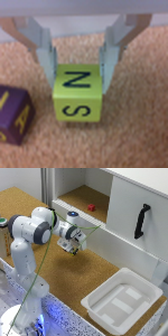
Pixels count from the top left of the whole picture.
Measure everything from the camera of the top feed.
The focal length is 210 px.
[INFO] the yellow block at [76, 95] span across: 3.5 centimetres.
